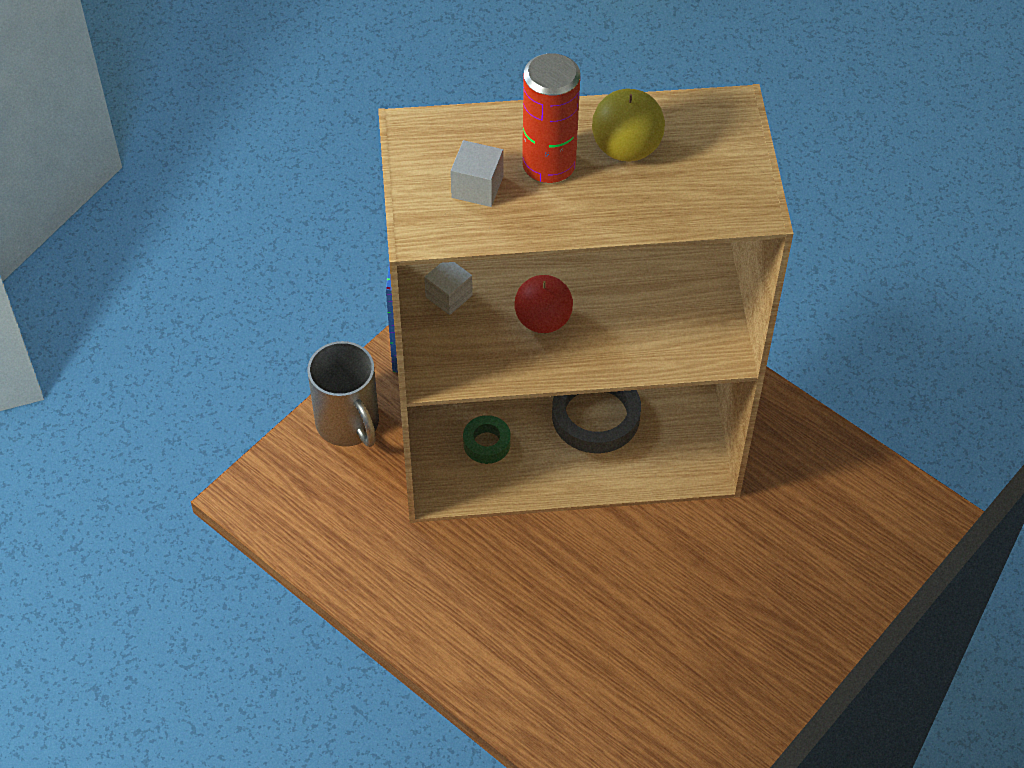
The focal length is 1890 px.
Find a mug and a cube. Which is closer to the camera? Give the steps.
Mug: at (344, 410), depth ~ 220.5 cm
Cube: at (477, 173), depth ~ 181.2 cm
Compare the depths: 181.2 < 220.5
Closer to the camera: cube
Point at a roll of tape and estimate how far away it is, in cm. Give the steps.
Pixel: (486, 451)
Endpoints: (463, 439), (510, 439)
Apparent span = 510 - 463 = 47 px
Physical span ~ 5.6 cm
Distance from the camera = focal length * physical span / apparent span = 1890 * 5.6 / 47 = 225.2 cm
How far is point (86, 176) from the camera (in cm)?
346.9
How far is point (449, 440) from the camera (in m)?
2.267
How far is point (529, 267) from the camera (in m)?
2.108
